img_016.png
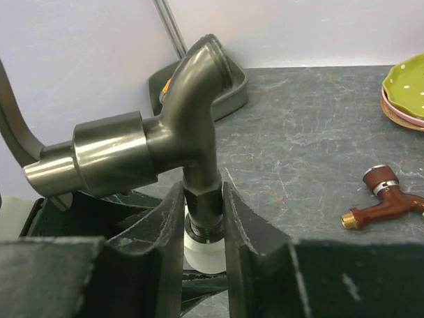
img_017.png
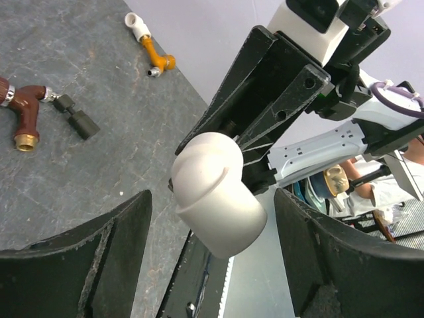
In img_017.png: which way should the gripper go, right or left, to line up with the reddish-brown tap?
left
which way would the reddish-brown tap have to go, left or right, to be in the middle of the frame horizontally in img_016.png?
left
